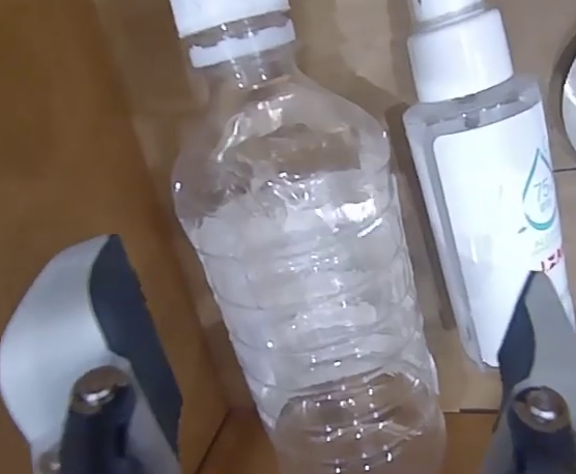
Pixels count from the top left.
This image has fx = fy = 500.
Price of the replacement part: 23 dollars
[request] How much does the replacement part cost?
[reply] The replacement part costs 23 dollars.
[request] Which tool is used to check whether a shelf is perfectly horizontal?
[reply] A spirit level
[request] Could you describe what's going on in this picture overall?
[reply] Two gripper fingers reach in from the bottom corners toward a clear, ridged plastic container with a white top. Beside it on the right is a smaller container with a white label, and both rest on a brown surface.
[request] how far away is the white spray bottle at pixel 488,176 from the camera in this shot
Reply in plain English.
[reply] The camera's distance to the white spray bottle at pixel 488,176 comes out to 13.7 cm.
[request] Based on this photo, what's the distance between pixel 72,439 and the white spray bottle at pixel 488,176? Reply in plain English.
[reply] The estimated distance from the white spray bottle at pixel 488,176 to pixel 72,439 is 11.9 cm.
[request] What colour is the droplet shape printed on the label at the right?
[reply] Teal blue
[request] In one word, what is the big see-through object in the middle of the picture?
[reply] Bottle
